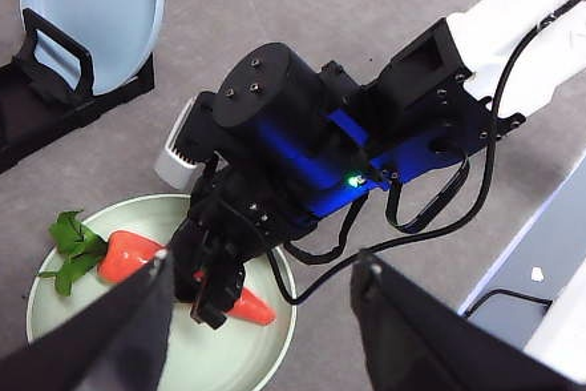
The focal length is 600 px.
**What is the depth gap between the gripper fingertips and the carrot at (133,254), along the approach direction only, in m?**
0.319

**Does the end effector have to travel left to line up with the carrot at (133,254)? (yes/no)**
Yes.

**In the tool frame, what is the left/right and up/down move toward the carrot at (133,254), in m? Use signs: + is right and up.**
-0.107, -0.179

